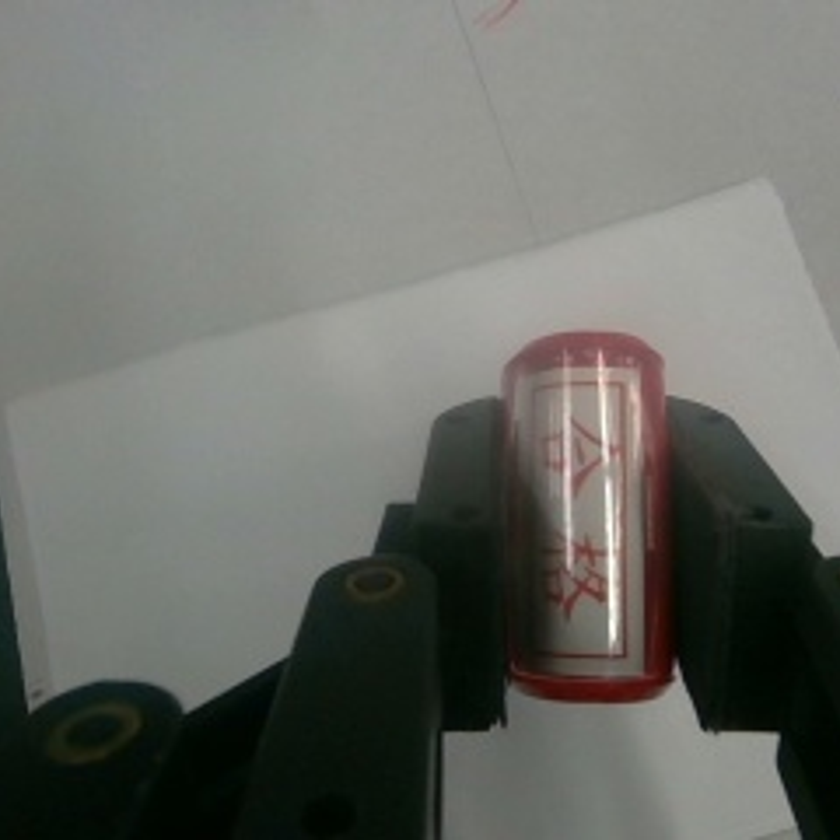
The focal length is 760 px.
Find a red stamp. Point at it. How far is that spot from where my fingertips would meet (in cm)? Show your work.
Where the fingertips would meet: pixel (569, 463), depth ≈ 11.2 cm
Red stamp: pixel (586, 526), depth ≈ 8.7 cm
Ahead = object depth - fingertip depth = 8.7 - 11.2 = -2.5 cm
Right of the fingertips ≈ 0.0 cm
Down from the fingertips ≈ 0.6 cm
Distance = √(ahead² + right² + down²) = √((-2.5)² + 0.0² + 0.6²) = 2.6 cm
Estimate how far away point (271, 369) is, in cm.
14.0
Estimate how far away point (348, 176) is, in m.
0.151
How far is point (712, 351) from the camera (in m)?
0.142
